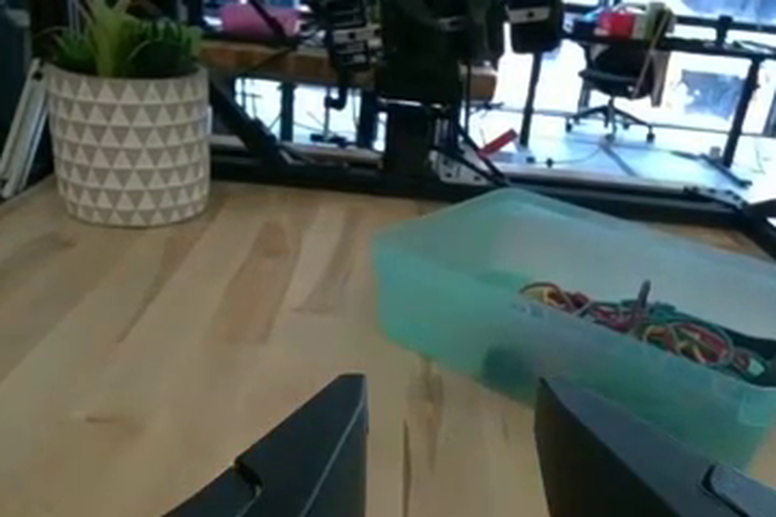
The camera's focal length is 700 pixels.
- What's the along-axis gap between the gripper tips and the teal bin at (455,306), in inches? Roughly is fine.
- 11 inches.
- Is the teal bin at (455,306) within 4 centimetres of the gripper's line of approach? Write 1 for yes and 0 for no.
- 0
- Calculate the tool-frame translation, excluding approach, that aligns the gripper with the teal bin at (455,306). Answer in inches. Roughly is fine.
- Right 1 inch; down 4 inches.
